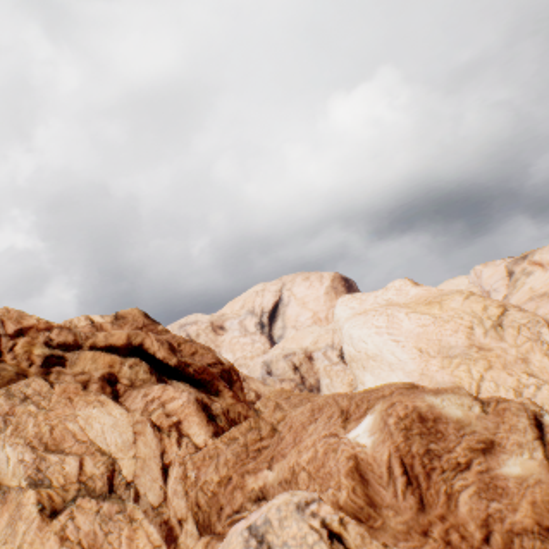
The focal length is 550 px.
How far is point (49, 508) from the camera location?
2762 centimetres

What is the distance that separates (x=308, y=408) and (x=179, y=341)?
2161cm

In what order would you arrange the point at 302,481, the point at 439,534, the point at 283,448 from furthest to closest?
1. the point at 283,448
2. the point at 302,481
3. the point at 439,534

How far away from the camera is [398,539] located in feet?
83.6

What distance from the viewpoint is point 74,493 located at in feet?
95.2

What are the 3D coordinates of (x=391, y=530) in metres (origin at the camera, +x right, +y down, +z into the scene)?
(4.83, 11.15, 25.56)

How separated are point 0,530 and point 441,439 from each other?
21889 mm

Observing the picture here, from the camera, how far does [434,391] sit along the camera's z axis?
2907 cm

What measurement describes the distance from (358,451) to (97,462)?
14.9 meters

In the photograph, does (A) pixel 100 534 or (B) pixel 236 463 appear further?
(B) pixel 236 463

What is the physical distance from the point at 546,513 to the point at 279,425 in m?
13.5

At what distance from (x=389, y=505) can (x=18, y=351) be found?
86.7ft

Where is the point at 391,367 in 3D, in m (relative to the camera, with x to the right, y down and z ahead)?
(7.34, 6.10, 38.05)

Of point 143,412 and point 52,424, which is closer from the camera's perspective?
point 52,424

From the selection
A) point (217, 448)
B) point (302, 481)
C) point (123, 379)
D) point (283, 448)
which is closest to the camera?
point (302, 481)

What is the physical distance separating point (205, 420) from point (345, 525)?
1506 cm

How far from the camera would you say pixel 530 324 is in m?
35.9

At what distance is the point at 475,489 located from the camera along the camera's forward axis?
25626 mm

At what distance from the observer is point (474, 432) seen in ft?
90.1

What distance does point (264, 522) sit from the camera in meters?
24.9

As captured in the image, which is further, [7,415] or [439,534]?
[7,415]

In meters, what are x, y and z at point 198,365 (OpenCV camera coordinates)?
(-6.49, 7.51, 45.06)

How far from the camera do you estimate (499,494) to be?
25.6 metres
